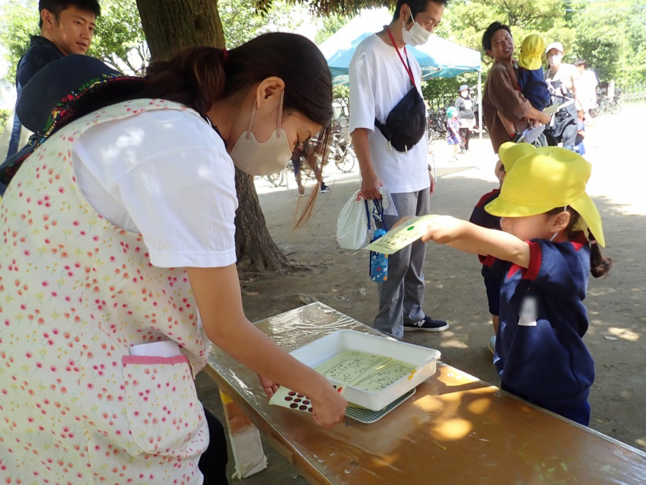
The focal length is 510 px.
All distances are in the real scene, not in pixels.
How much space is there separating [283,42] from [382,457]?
932 mm

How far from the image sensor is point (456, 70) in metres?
10.6

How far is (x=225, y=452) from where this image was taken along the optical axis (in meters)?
1.42

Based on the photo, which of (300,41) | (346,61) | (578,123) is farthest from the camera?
(346,61)

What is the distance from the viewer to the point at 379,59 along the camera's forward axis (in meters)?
2.70

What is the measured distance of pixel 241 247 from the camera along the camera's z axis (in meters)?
4.76

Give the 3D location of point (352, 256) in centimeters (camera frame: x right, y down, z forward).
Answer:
(29, 13, 506)

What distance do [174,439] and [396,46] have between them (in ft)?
7.91

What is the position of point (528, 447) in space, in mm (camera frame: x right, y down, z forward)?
(460, 459, 1153)

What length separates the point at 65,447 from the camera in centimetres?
88

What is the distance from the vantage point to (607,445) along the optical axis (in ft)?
3.73

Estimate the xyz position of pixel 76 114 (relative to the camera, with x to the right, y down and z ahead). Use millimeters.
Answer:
(-450, -233, 939)

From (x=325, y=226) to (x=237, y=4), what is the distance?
41.5 feet

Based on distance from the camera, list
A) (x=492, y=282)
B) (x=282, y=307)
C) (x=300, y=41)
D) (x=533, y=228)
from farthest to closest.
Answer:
(x=282, y=307)
(x=492, y=282)
(x=533, y=228)
(x=300, y=41)

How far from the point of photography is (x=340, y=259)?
5066 millimetres

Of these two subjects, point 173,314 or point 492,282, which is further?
point 492,282

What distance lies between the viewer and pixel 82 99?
942 mm

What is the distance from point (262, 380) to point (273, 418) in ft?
0.50

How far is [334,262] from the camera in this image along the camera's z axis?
4996mm

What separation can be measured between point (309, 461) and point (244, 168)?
0.72 metres

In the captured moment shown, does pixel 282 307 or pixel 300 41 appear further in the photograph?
pixel 282 307

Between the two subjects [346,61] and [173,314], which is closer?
[173,314]

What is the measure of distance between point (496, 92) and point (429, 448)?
3199mm
